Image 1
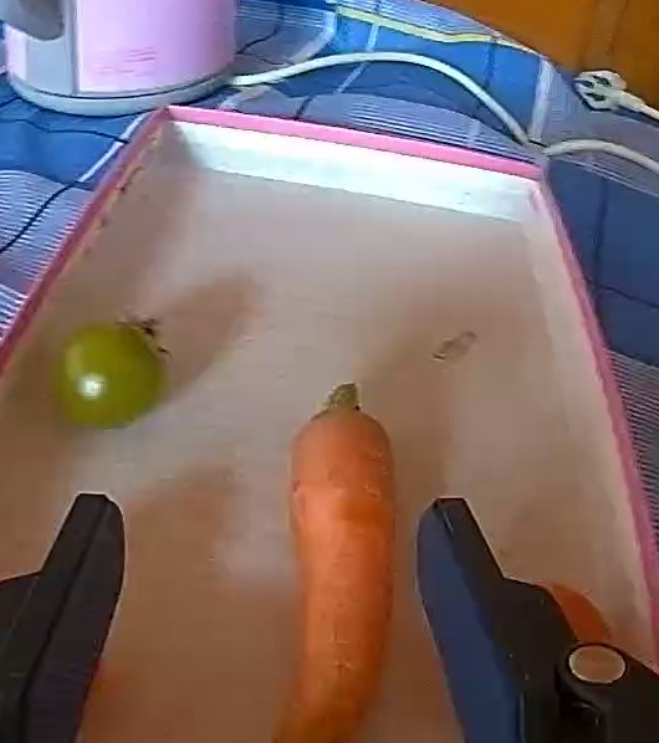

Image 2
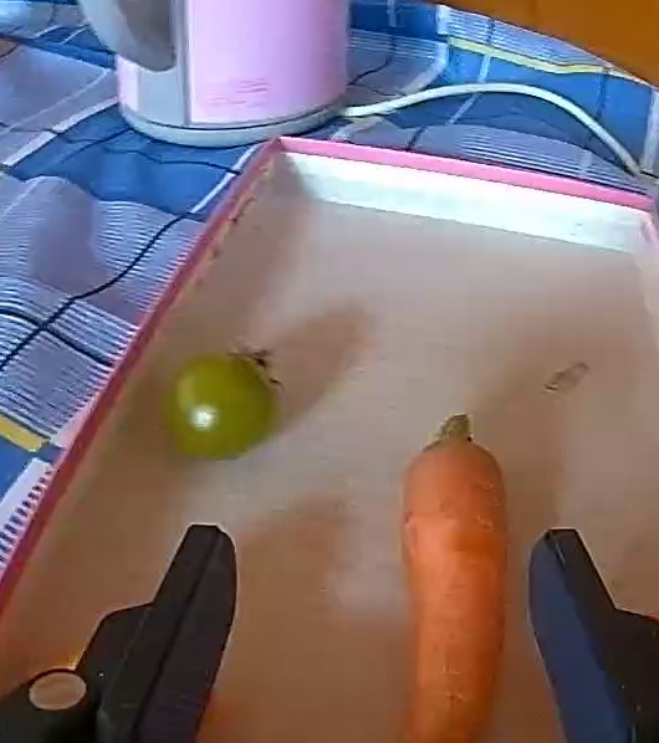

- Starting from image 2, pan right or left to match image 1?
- right
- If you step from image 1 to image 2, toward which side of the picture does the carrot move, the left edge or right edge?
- right edge
